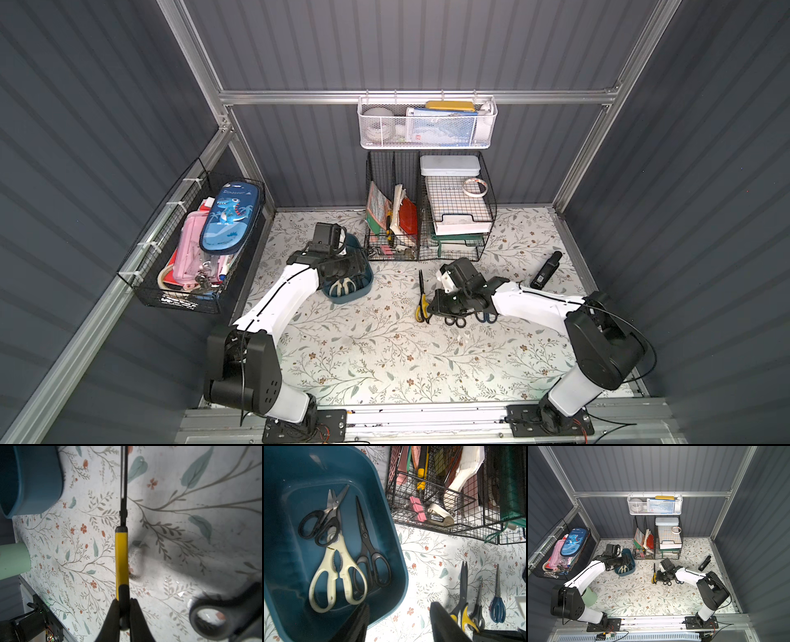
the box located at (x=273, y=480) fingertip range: 23.8 centimetres
